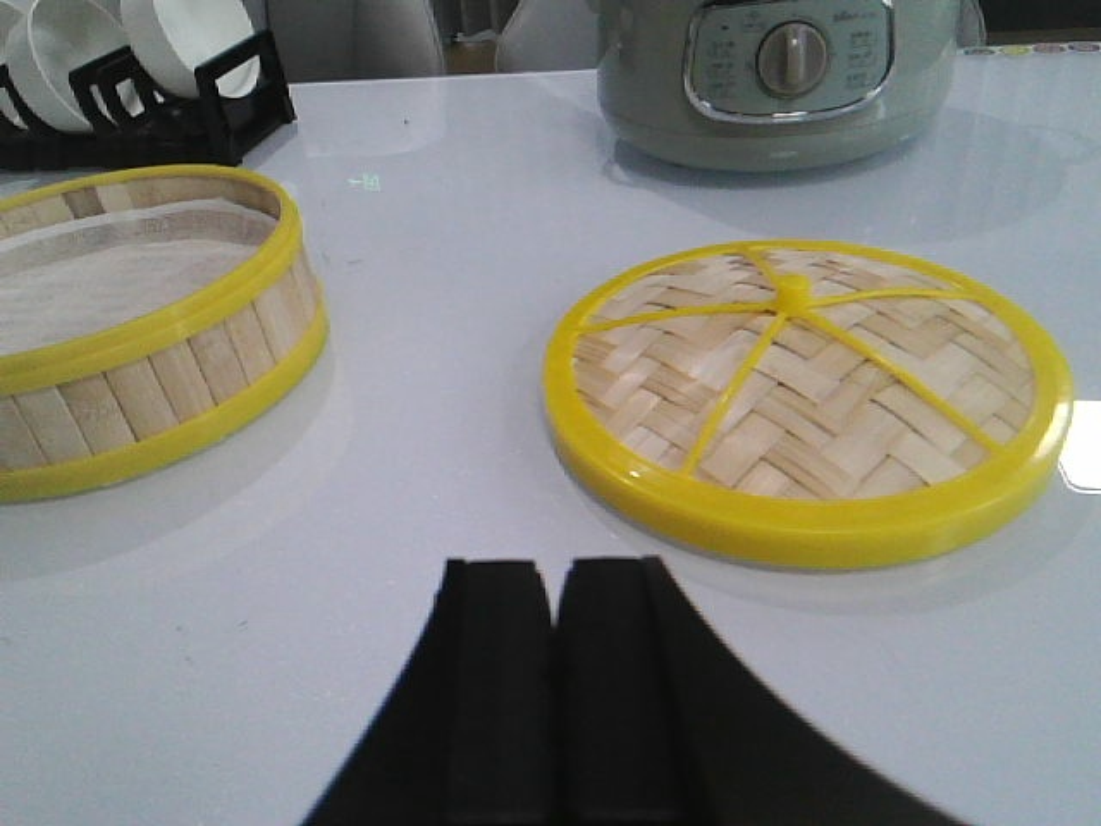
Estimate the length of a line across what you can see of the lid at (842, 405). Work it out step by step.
True size ≈ 20.3 cm
Opposite edges: (546, 405), (1070, 405)
Size in the image = 1070 − 546 = 524 px
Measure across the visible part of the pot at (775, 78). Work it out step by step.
True size ≈ 22.7 cm
Opposite edges: (599, 85), (948, 85)
Size in the image = 948 − 599 = 349 px
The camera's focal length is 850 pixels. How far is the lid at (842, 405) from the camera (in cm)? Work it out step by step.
Distance from the camera = focal length × true size ÷ size in the image = 850 × 20.3 ÷ 524 = 32.9 cm
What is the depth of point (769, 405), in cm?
32.4
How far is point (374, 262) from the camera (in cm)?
53.0
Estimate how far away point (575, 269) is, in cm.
49.8
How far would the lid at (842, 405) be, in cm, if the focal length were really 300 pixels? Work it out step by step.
Distance from the camera = focal length × true size ÷ size in the image = 300 × 20.3 ÷ 524 = 11.6 cm
